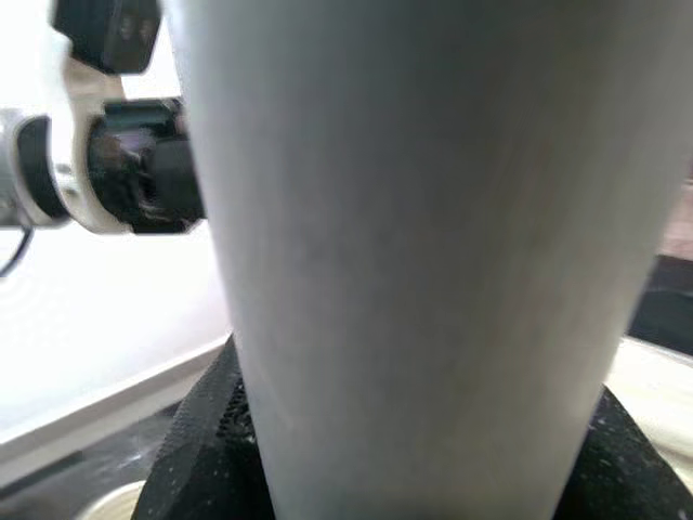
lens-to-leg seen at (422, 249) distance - 44 millimeters
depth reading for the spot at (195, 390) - 71 millimeters
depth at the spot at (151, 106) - 181 millimeters
